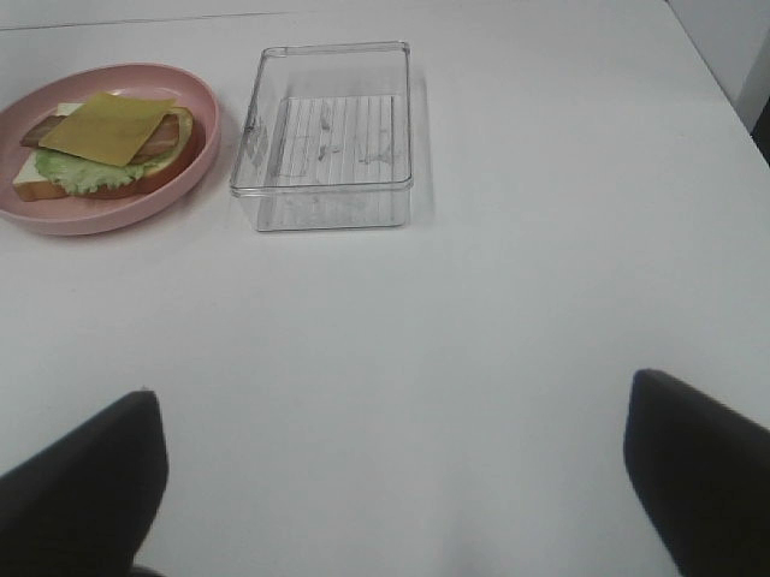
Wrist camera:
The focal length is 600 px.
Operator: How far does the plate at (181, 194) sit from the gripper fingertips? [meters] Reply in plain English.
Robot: Right now, the plate at (181, 194) is 0.394 m from the gripper tips.
